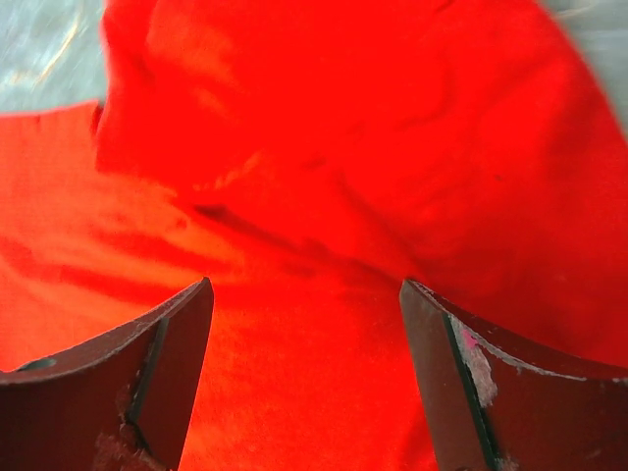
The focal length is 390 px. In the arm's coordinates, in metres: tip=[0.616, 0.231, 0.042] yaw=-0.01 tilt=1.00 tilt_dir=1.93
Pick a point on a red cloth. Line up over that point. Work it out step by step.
Red cloth: pixel (308, 154)
Where the gripper would land: (329, 285)
Error right in the image ≈ -0.009 m
Error up in the image ≈ 0.058 m
Image right, in the arm's axes = (cos(yaw), sin(yaw)) = (cos(-0.01), sin(-0.01)) = (1.000, -0.010)
Image up, in the arm's axes = (-sin(yaw), cos(yaw)) = (0.010, 1.000)
Move = error right * image right + error up * image up = -0.009 * (1.000, -0.010) + 0.058 * (0.010, 1.000) = (-0.008, 0.058) m
Target = tip + move = (0.616, 0.231) + (-0.008, 0.058) = (0.608, 0.289) m
Length of the move = sqrt((-0.008)^2 + 0.058^2) = 0.059 m
Already lined up (within 0.02 m)? 0.059 >= 0.02, so no
